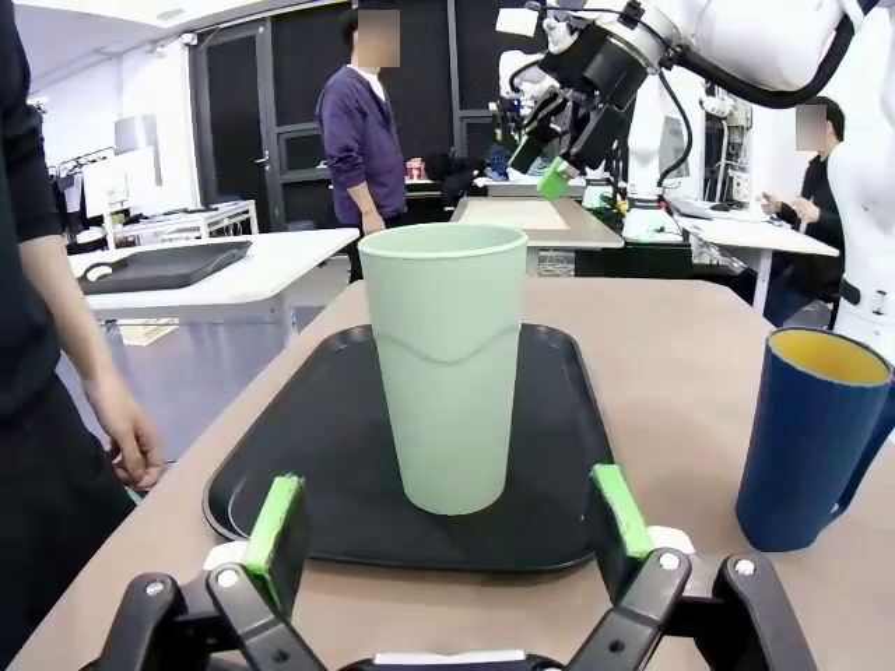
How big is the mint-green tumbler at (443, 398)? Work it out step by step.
Actual size ≈ 17.2 cm
Edges: (443, 224), (443, 513)
Apparent size = 513 - 224 = 289 px
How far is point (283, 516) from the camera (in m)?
0.116
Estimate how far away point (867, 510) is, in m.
0.246
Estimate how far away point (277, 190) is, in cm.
448.1
